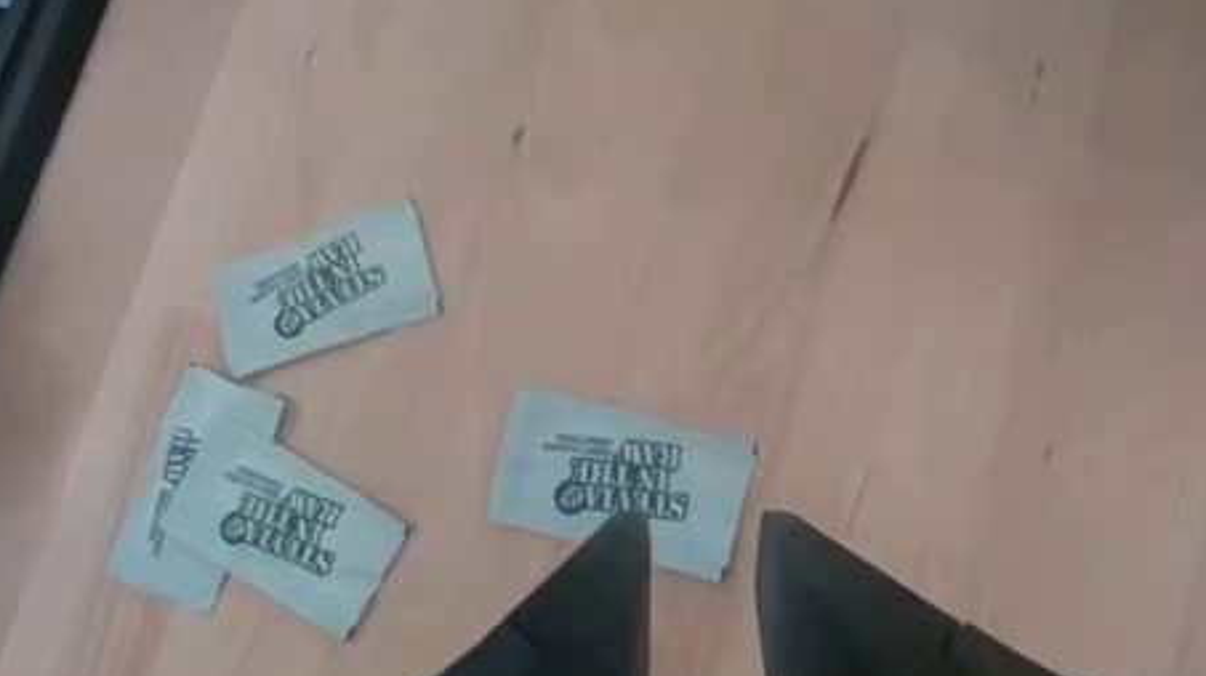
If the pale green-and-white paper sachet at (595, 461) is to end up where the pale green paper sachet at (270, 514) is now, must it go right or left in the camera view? Left.
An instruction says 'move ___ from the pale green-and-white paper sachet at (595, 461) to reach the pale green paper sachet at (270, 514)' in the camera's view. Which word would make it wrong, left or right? Right.
